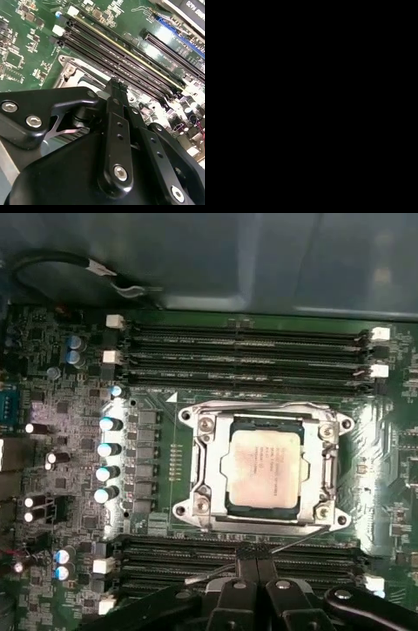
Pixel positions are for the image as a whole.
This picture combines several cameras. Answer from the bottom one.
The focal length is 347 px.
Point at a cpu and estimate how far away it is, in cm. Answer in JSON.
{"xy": [261, 468], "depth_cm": 19.4}
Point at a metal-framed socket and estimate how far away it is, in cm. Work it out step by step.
Location: (202, 466)
Edges: (191, 465), (337, 470)
Apparent span = √((337 - 191)² + (470 - 465)²) = 146 px
Physical span ≈ 8.3 cm
Distance = focal length · physical span / apparent span = 347 · 8.3 / 146 = 19.7 cm
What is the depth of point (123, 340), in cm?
19.6
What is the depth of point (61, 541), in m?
0.20
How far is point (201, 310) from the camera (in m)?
0.21
